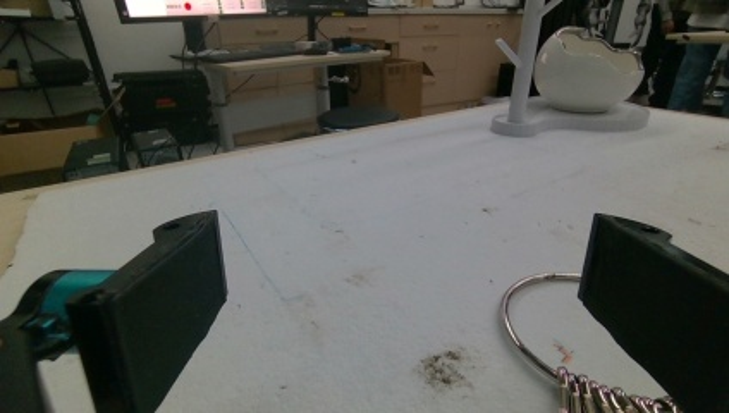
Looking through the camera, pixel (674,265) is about 2.7 inches away.
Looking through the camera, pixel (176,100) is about 89.6 inches away.
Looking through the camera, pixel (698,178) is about 13.4 inches away.
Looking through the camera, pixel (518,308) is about 7.6 inches away.
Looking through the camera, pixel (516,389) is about 5.9 inches away.
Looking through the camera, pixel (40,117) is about 93.2 inches away.
